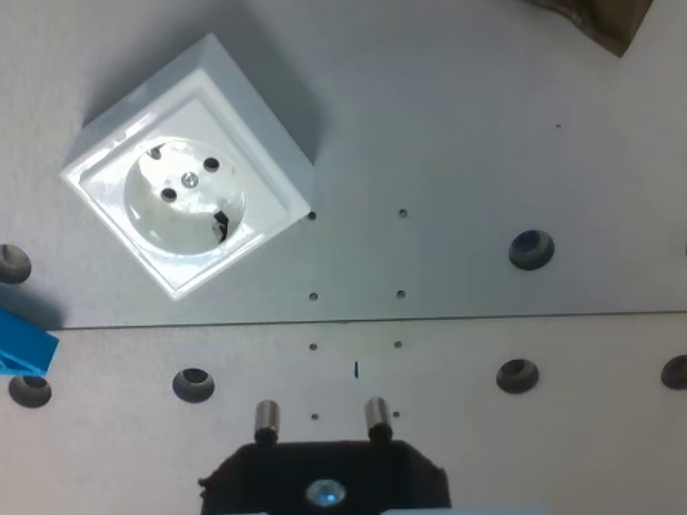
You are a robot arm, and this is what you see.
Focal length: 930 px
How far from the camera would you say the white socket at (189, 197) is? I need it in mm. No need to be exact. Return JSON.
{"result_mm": 329}
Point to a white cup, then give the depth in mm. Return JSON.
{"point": null, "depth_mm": null}
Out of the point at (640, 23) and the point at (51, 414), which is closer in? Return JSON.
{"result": "point at (640, 23)"}
